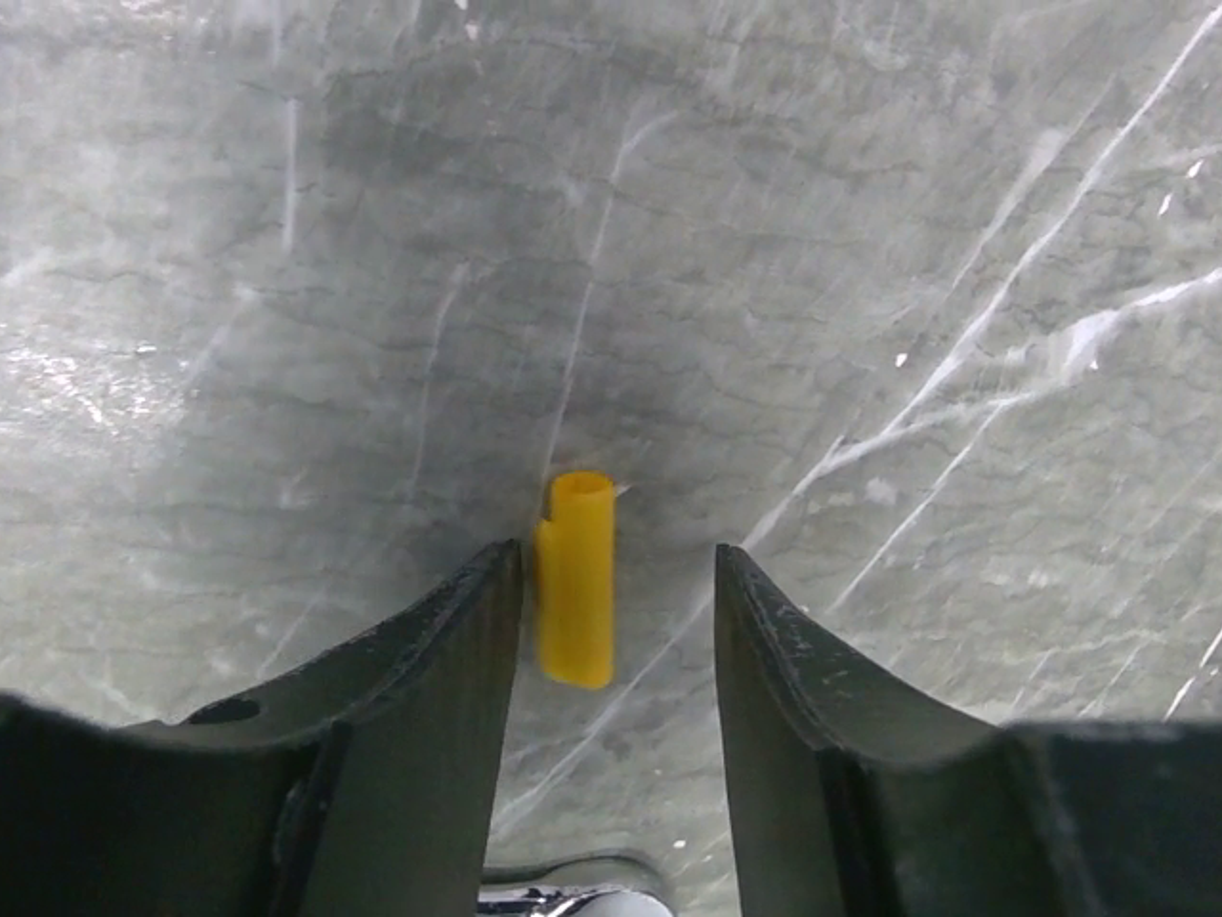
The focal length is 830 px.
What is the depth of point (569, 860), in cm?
18.9
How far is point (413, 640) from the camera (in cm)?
9.5
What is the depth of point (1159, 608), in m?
0.23
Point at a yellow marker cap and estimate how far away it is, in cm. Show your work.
Location: (575, 533)
Edge pixels: (539, 580), (611, 580)
Span in pixels = 611 − 539 = 72 px
True span ≈ 1.3 cm
Depth = focal length × true span / span in pixels = 830 × 1.3 / 72 = 15.0 cm
